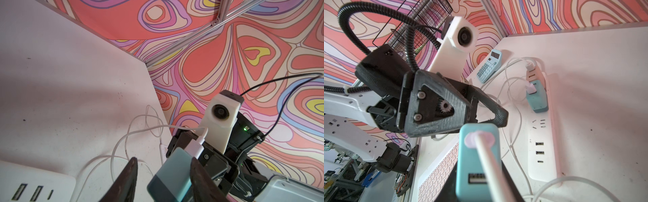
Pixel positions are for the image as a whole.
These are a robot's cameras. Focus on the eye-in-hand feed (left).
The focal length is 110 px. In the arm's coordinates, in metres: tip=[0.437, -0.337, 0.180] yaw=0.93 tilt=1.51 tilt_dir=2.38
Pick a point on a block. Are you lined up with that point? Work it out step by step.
Block: pixel (171, 171)
Spot straight below the gripper: (58, 194)
Error right in the picture ≈ 0.010 m
Error up in the picture ≈ -0.002 m
Picture right, in the arm's axes = (cos(yaw), sin(yaw)) = (cos(0.93), sin(0.93)) = (0.598, 0.802)
Picture up, in the arm's axes = (-sin(yaw), cos(yaw)) = (-0.802, 0.598)
Move = error right × picture right + error up × picture up = 0.010 × (0.598, 0.802) + (-0.002) × (-0.802, 0.598) = (0.008, 0.007) m
Target = tip + move = (0.437, -0.337) + (0.008, 0.007) = (0.445, -0.330) m
Distance to move = √(0.008² + 0.007²) = 0.011 m
Lined up (within 0.02 m)? 0.011 < 0.02, so yes
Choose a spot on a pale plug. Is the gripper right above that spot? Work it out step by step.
Pale plug: pixel (194, 146)
Spot straight below the gripper: (58, 194)
Error right in the picture ≈ 0.022 m
Error up in the picture ≈ 0.020 m
Picture right, in the arm's axes = (cos(yaw), sin(yaw)) = (cos(0.93), sin(0.93)) = (0.598, 0.802)
Picture up, in the arm's axes = (-sin(yaw), cos(yaw)) = (-0.802, 0.598)
Move = error right × picture right + error up × picture up = 0.022 × (0.598, 0.802) + 0.020 × (-0.802, 0.598) = (-0.003, 0.030) m
Target = tip + move = (0.437, -0.337) + (-0.003, 0.030) = (0.434, -0.307) m
Distance to move = √((-0.003)² + 0.030²) = 0.030 m
Lined up (within 0.02 m)? 0.030 ≥ 0.02, so no
